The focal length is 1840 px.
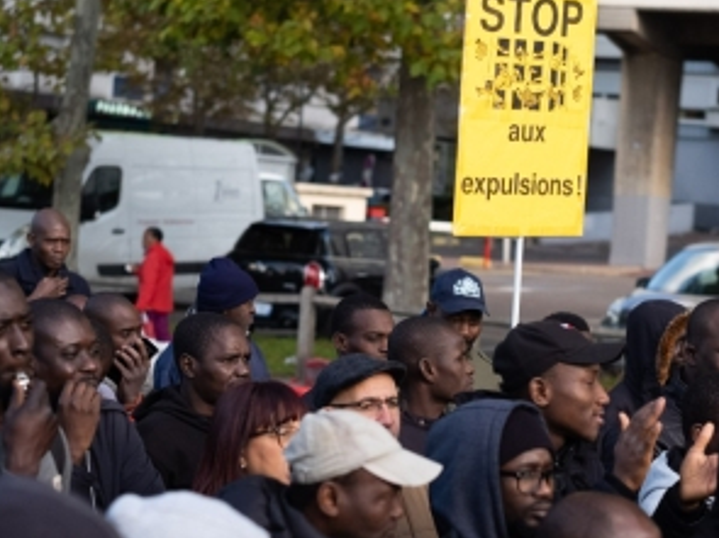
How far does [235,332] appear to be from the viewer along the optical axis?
7.01 m

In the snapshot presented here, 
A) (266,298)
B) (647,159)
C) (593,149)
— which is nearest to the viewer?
(266,298)

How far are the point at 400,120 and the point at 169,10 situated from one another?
9.31ft

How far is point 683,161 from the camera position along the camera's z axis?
74801 millimetres

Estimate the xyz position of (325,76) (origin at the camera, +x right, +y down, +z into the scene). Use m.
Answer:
(-0.97, -5.48, 52.88)

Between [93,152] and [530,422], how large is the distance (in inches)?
995

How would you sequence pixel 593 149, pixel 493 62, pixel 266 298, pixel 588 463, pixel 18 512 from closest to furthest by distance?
pixel 18 512
pixel 588 463
pixel 493 62
pixel 266 298
pixel 593 149

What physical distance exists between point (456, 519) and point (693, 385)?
184cm

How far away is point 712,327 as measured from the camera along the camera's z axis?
7.28 m

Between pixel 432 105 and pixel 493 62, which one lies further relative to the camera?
pixel 432 105

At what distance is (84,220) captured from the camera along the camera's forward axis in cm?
2977

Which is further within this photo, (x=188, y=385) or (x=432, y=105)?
(x=432, y=105)

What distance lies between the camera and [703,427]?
5817mm

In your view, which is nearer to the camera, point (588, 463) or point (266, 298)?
point (588, 463)

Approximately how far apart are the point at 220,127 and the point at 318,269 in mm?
40749

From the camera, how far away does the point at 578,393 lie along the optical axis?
243 inches

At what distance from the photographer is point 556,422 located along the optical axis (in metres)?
6.21

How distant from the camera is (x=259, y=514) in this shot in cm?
419

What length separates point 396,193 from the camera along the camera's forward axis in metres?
19.7

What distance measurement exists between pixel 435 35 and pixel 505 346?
11988mm

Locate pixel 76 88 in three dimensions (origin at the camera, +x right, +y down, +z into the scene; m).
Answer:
(-3.53, -2.25, 23.29)

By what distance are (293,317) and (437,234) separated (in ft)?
103

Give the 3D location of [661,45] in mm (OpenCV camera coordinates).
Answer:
(6904, -5120, 42171)
